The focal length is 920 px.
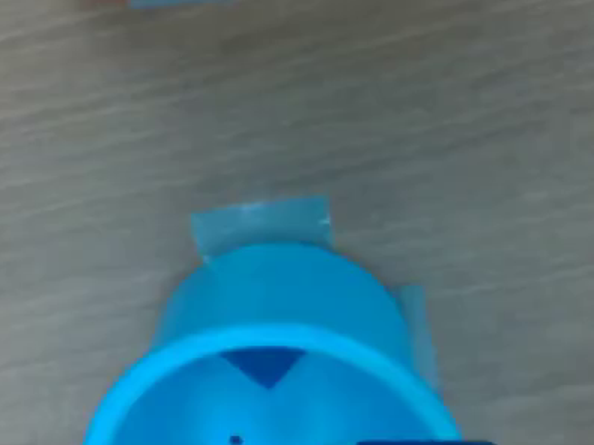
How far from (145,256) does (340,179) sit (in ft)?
0.224

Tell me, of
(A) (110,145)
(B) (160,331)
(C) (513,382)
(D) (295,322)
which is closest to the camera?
(D) (295,322)

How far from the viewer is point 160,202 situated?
289 millimetres

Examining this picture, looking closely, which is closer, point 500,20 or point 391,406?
point 500,20

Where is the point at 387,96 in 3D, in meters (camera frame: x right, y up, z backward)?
(0.027, 0.038, -0.275)

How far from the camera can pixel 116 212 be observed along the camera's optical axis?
0.954 feet

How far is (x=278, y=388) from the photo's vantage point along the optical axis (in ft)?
1.010

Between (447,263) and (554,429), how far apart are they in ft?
0.230

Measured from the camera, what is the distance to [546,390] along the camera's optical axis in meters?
0.310

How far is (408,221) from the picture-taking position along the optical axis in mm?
290

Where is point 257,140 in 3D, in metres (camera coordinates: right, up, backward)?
(-0.012, 0.025, -0.281)

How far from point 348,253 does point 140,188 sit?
0.069 meters

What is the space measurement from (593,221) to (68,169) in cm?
16.3

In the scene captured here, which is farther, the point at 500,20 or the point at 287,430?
the point at 287,430

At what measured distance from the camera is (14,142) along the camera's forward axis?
283 millimetres

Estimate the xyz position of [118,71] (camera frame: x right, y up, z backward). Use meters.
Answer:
(-0.054, 0.046, -0.274)

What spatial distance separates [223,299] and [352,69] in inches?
3.12

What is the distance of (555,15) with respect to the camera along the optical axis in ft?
0.873

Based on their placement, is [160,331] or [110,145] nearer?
[160,331]

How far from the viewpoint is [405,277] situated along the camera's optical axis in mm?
297

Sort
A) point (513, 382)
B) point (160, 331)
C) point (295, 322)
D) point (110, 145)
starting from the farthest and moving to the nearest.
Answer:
point (513, 382), point (110, 145), point (160, 331), point (295, 322)

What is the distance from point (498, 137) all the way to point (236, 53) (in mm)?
82

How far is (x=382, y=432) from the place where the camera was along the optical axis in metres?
0.298
